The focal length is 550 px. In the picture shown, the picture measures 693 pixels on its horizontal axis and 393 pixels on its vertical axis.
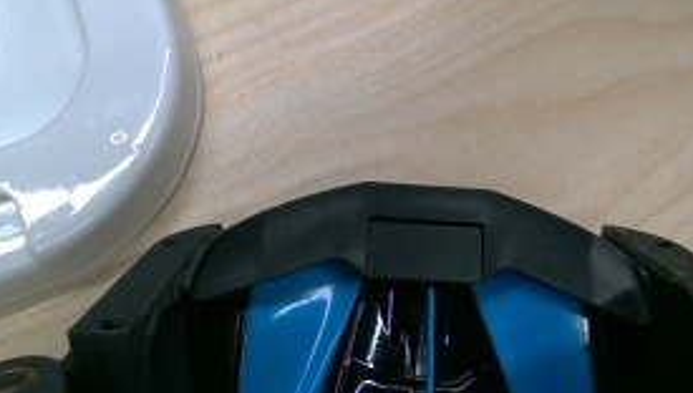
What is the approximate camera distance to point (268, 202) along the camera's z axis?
0.372 feet

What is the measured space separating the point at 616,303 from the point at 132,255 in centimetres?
8.8

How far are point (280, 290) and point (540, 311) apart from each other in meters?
0.036

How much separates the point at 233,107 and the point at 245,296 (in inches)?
2.20

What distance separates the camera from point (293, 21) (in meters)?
0.125

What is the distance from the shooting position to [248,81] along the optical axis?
120 mm

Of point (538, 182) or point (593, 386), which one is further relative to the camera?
point (538, 182)

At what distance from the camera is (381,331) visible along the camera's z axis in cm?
7.3

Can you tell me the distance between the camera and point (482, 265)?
73mm

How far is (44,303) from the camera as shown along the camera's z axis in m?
0.106

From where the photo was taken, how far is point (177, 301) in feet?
0.245

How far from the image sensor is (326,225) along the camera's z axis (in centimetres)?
7.5

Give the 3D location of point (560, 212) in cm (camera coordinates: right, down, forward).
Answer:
(4.6, 0.4, 11.6)

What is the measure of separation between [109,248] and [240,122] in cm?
3.7

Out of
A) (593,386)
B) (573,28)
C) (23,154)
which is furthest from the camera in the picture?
(573,28)

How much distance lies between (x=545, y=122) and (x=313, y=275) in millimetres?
73

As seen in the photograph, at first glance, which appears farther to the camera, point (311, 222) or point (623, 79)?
point (623, 79)

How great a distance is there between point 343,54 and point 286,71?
1.3 centimetres

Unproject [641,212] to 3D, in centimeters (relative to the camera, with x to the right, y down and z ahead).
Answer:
(6.4, 0.4, 11.7)

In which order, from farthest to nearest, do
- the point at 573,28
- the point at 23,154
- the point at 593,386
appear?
the point at 573,28 → the point at 23,154 → the point at 593,386

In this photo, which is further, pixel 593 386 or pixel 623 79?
pixel 623 79

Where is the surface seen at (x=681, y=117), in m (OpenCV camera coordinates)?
(0.077, -0.018, 0.123)

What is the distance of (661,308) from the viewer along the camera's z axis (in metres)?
0.076
